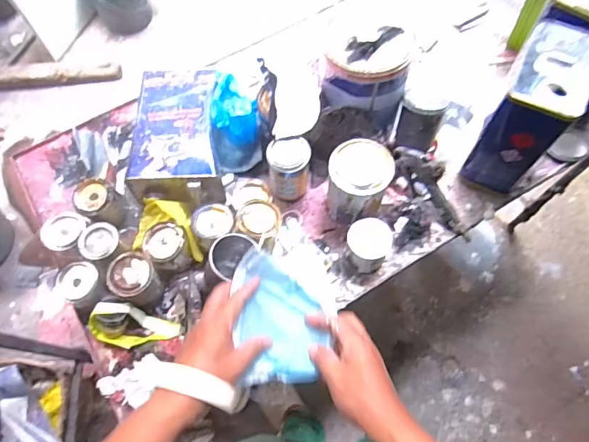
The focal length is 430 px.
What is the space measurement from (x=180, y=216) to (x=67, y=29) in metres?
1.625

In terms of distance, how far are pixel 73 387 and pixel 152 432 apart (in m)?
0.954

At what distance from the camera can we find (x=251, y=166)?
2.795 ft

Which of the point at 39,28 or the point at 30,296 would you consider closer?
the point at 30,296

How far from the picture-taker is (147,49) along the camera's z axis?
1924mm

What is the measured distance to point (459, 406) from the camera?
135.0cm

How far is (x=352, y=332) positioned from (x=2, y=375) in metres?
1.046

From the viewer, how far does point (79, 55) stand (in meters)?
1.879

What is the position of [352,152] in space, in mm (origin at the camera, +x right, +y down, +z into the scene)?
(96, -113, 723)

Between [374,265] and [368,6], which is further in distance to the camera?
[368,6]

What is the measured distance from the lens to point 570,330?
1.425 m

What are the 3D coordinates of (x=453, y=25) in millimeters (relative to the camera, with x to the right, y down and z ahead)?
(372, -460, 1022)

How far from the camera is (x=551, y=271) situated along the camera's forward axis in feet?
4.938

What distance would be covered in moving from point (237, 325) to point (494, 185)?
0.578 m

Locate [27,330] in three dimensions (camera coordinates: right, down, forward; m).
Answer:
(-0.905, 0.372, 1.455)

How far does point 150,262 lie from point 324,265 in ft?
0.986

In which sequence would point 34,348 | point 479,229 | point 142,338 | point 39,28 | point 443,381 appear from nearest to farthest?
point 142,338, point 34,348, point 443,381, point 479,229, point 39,28

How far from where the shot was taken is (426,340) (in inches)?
55.71

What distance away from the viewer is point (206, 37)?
1.964 meters

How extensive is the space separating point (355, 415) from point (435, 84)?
2.560 ft

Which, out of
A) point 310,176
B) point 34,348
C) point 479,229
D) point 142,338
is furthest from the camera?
point 479,229

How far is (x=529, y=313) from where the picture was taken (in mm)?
1449

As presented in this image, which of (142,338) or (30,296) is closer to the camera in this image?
(142,338)
